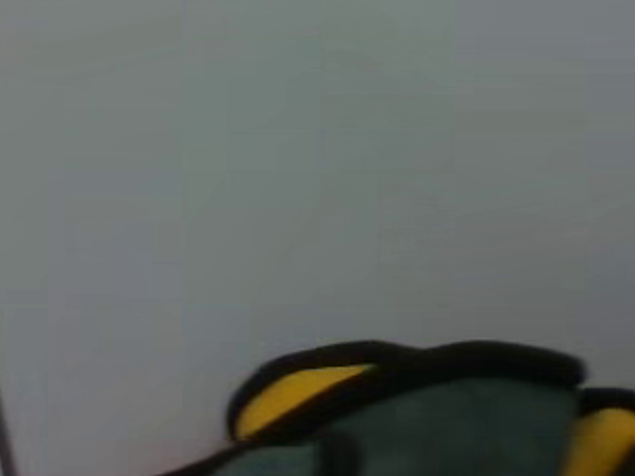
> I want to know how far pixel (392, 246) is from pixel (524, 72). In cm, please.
~7.9 cm
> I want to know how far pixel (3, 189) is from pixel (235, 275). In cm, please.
~7.5 cm
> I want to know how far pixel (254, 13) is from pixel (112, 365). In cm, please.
~11.4 cm
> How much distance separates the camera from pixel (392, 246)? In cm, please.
Estimated at 40.8 cm.
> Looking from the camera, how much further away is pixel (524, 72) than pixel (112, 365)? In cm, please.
It's 7.7 cm deeper.
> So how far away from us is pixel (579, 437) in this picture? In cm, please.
35.7 cm.
